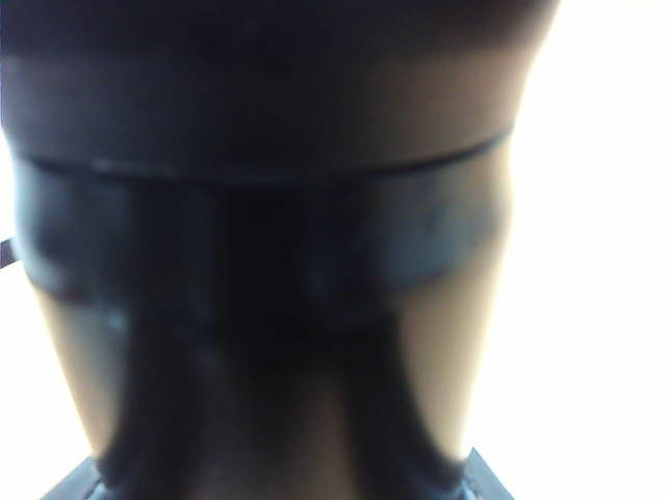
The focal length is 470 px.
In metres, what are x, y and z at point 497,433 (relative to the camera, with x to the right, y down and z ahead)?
(0.103, 0.121, 0.309)

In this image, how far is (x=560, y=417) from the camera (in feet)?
1.04

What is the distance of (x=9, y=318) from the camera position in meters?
0.42

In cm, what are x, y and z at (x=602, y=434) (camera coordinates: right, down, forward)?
(17.0, 12.0, 30.6)

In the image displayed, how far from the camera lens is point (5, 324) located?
0.41m

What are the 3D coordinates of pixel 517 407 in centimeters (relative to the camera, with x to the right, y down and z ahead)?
(12.2, 10.9, 32.6)

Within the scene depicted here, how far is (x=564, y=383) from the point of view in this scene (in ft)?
1.12

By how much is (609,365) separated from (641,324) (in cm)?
6.6

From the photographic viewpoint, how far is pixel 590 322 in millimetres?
399

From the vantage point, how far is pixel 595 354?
36.7 centimetres

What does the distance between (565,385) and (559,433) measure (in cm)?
4.4

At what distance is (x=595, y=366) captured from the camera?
357 mm

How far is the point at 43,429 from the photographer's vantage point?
1.053ft

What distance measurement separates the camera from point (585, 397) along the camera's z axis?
0.33 m
